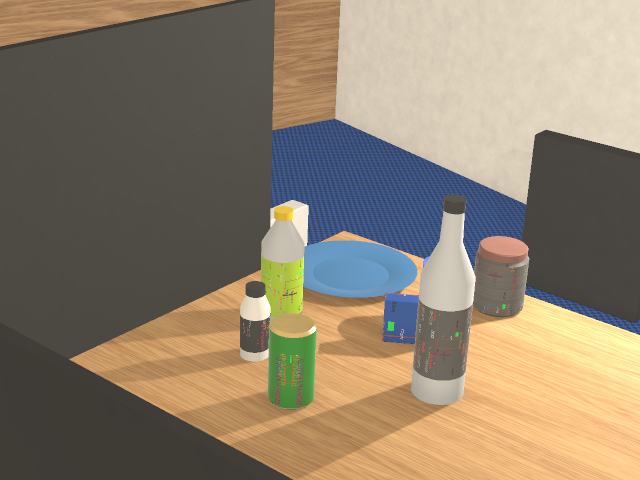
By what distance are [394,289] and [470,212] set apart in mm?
2863

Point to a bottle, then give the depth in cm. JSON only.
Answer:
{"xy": [254, 322], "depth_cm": 160.6}

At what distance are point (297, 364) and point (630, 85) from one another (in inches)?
119.93

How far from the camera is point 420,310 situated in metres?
1.509

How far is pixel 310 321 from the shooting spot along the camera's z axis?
149.9 cm

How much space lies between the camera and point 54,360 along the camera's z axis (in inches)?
48.42

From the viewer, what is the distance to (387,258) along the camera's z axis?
1.964 metres

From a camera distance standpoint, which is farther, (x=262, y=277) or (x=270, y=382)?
(x=262, y=277)

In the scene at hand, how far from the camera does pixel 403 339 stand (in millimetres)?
1698

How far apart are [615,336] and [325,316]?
1.539 ft

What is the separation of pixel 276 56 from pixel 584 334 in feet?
12.720

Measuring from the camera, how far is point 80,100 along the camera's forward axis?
1.753 m

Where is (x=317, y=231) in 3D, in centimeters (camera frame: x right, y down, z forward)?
(-1.0, -3.4, 440.1)

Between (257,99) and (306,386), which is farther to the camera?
(257,99)

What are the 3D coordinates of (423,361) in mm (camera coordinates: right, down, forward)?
(146, 171, 1526)

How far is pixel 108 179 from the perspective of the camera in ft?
6.071

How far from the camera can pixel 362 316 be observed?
177.8 centimetres

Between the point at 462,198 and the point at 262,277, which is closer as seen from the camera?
the point at 462,198
